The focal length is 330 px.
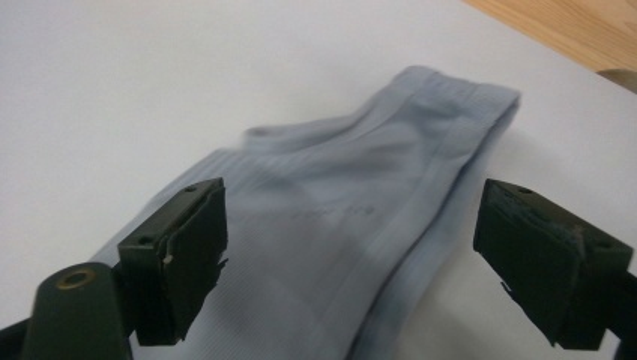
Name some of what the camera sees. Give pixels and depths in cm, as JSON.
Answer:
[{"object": "pale blue-grey fabric", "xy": [353, 225], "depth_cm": 15.4}]

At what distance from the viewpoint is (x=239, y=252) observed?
0.150 m

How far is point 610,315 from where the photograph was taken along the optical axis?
0.205 ft

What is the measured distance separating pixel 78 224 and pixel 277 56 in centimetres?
15.1

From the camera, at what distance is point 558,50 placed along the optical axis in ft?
0.710

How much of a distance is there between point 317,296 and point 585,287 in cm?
9.6

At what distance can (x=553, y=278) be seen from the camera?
0.067 metres

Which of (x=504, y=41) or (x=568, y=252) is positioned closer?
(x=568, y=252)

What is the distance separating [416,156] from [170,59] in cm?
17.2

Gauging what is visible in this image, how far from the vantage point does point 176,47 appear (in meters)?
0.221

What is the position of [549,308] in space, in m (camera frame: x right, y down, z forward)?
(0.049, 0.027, 0.069)

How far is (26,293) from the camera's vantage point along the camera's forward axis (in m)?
0.166

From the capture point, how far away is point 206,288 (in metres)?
0.084

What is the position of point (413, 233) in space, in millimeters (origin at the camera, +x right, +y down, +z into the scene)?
(43, 24, 148)

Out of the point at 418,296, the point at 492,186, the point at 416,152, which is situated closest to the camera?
the point at 492,186

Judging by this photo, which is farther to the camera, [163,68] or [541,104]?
[163,68]

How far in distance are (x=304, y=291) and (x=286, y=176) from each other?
58 millimetres

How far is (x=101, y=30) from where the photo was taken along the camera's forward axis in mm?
234
